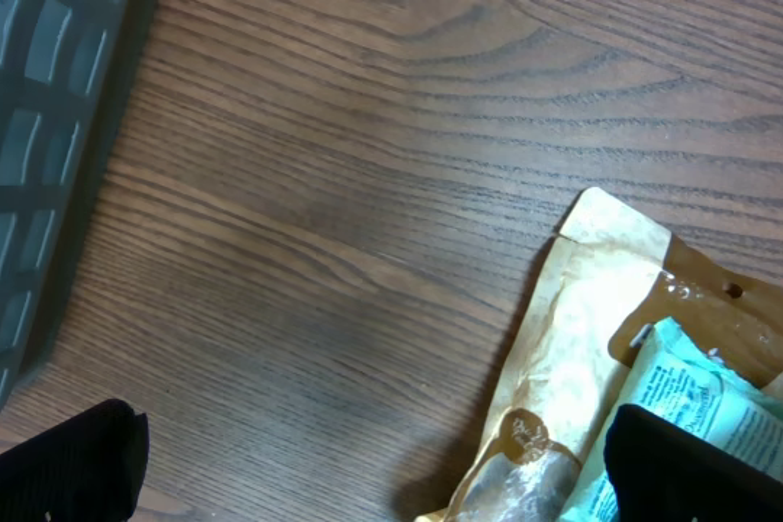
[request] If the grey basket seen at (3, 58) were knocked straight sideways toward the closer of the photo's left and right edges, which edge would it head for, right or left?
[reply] Left.
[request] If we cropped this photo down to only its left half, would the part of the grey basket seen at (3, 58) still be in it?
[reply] Yes.
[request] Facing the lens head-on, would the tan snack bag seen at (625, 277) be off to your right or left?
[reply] Left.
